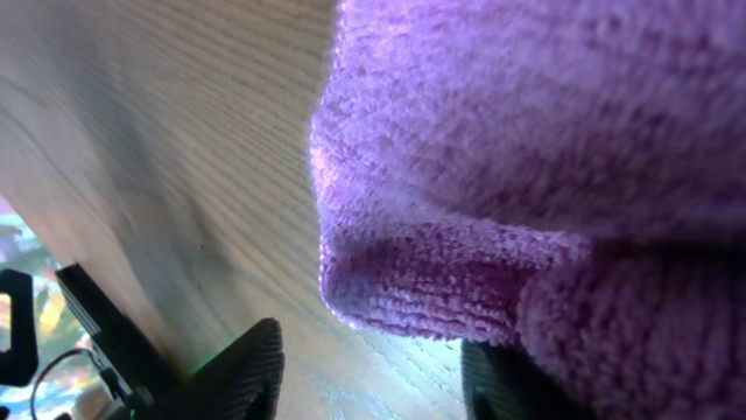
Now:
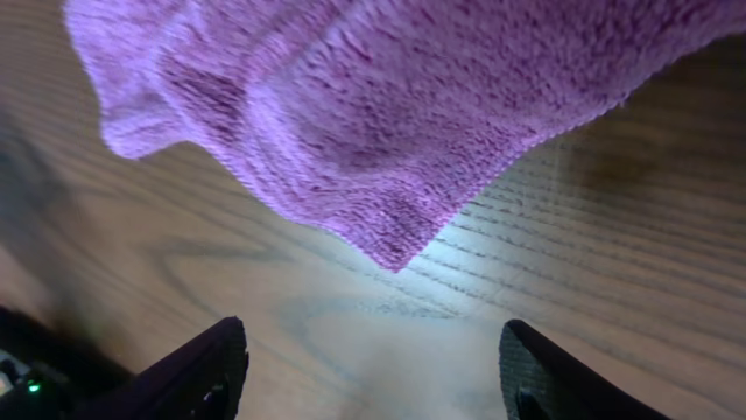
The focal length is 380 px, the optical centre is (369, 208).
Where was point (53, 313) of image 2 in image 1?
[164, 343]
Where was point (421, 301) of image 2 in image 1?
out of view
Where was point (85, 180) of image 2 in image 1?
[257, 275]
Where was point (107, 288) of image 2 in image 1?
hidden
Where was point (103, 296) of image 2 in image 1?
hidden
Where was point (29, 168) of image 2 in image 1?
[184, 225]
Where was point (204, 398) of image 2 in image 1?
on the gripper
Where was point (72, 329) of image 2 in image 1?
[181, 367]
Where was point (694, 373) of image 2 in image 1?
out of view
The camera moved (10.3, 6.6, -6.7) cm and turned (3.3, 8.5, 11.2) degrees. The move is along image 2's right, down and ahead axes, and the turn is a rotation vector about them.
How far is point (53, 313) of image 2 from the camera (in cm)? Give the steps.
Same point in image 1: (164, 343)
Lens distortion: small
With the camera's turn undone = (164, 343) rotated by (-3.3, -8.5, -11.2) degrees = (115, 431)
Disparity in y = 431 - 313 = 118 px
Pixels from centre = 431 - 208 = 223 px
Depth = (focal length · move down - pixels from centre · move ahead) / disparity = (380 · 6.6 - 223 · (-6.7)) / 118 = (2508 - (-1494.1)) / 118 = 4002.1 / 118 = 33.9 cm
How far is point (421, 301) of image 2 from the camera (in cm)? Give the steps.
Same point in image 1: out of view, so can't triangulate
Depth by eye ≈ 15.6 cm
